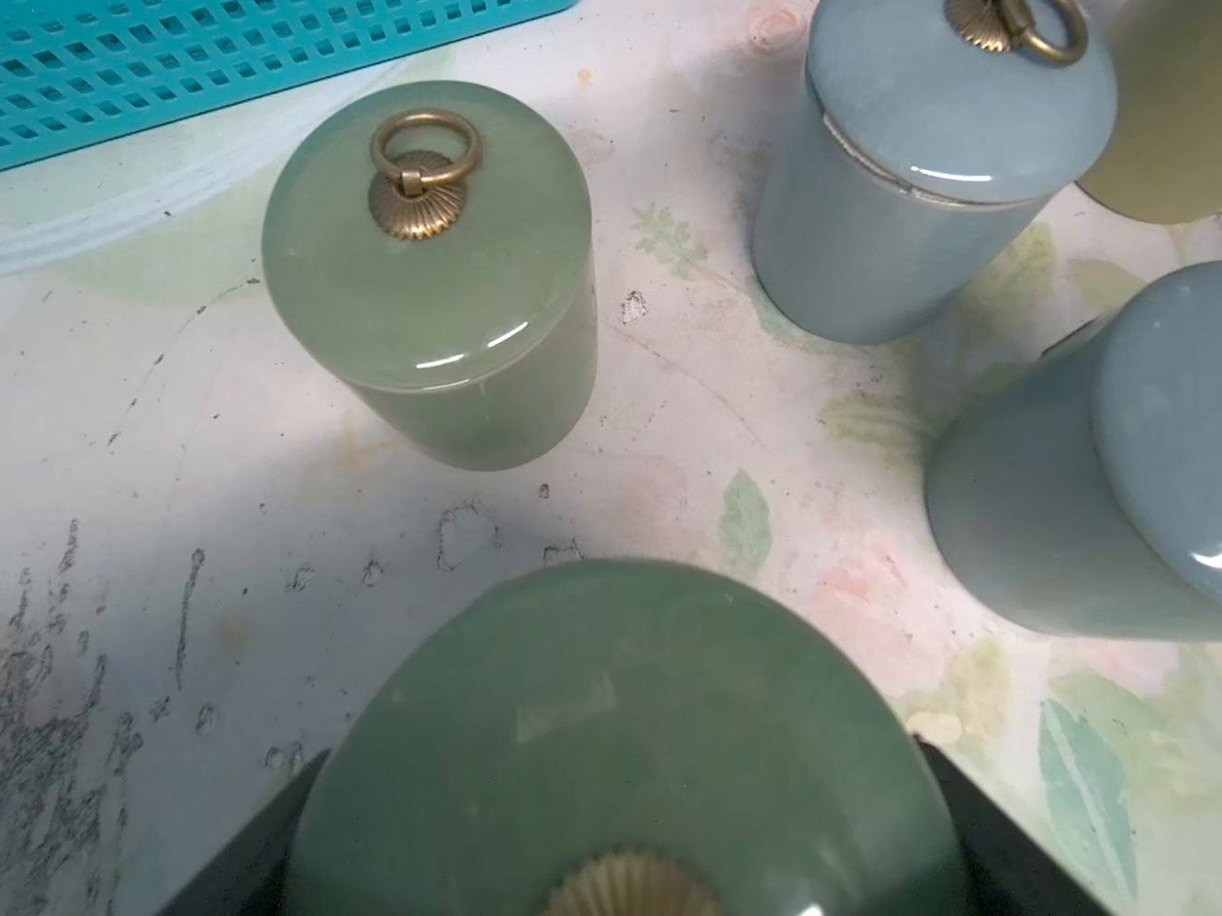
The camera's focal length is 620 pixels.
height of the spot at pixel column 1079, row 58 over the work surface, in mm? 95 millimetres
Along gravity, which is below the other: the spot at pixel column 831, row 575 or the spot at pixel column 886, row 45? The spot at pixel column 831, row 575
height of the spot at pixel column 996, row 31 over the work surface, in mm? 97 millimetres
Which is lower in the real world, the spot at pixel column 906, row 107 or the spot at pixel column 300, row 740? The spot at pixel column 300, row 740
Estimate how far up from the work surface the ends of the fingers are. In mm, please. 103 millimetres
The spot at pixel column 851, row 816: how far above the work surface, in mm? 136 millimetres
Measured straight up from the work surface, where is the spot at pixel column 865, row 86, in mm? 89 millimetres
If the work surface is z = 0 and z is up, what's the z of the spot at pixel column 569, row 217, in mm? 85 millimetres
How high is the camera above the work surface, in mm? 209 millimetres
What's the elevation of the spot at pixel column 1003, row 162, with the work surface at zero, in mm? 88 millimetres
